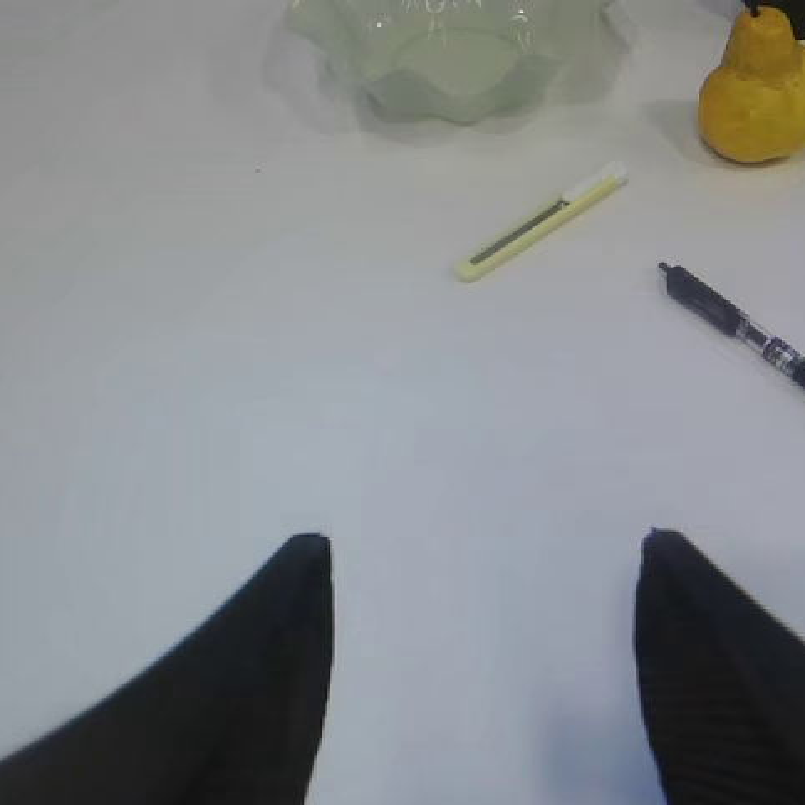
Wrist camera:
Where's the pen at (686, 289) relative to the claw, left or right? right
How far ahead of the fingertips is the pen at (686, 289), measured along the gripper's pointing direction? (Unit: millimeters) Roughly is fine. 325 mm
